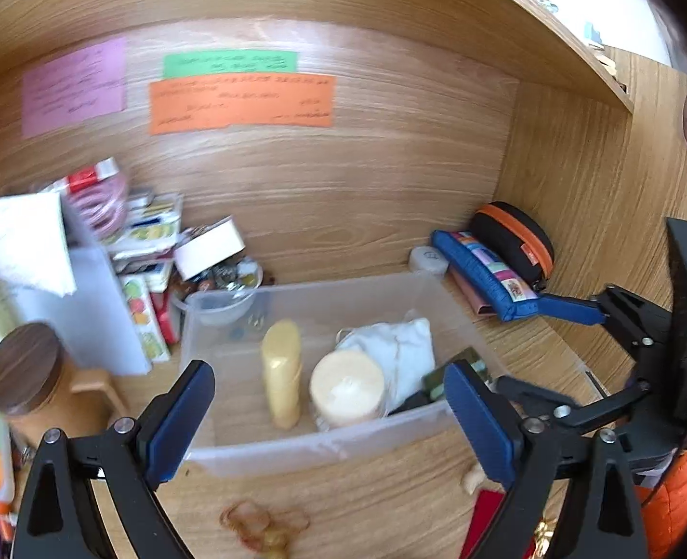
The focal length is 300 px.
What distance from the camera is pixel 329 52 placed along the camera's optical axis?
10.26 inches

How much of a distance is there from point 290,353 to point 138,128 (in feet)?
0.928

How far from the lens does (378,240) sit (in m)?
0.443

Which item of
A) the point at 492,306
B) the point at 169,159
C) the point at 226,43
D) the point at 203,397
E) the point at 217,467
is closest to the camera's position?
the point at 203,397

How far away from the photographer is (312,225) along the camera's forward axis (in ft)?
1.271

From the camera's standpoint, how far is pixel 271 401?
0.669ft

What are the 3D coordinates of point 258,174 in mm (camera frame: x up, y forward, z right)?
(123, 321, -98)

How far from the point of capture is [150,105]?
0.724 ft

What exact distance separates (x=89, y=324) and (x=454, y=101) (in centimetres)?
52.1

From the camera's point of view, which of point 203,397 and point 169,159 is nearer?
point 203,397

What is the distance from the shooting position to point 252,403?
0.824 ft

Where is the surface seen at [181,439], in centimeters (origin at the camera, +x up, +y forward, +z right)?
(-4.9, 7.1, -4.9)

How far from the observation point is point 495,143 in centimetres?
41.2

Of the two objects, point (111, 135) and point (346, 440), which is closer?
point (346, 440)

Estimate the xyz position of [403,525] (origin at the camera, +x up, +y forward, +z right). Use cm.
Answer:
(-19.4, 17.0, 5.0)

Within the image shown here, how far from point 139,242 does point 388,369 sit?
243 millimetres

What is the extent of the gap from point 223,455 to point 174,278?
205 millimetres

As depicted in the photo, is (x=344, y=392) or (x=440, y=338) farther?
(x=440, y=338)

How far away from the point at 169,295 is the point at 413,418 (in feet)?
0.855

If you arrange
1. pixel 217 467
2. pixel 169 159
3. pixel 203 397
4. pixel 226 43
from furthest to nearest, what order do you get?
1. pixel 169 159
2. pixel 226 43
3. pixel 217 467
4. pixel 203 397

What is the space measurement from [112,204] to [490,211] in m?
0.491

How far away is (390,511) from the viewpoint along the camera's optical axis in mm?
182

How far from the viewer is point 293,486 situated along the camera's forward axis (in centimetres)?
19.2
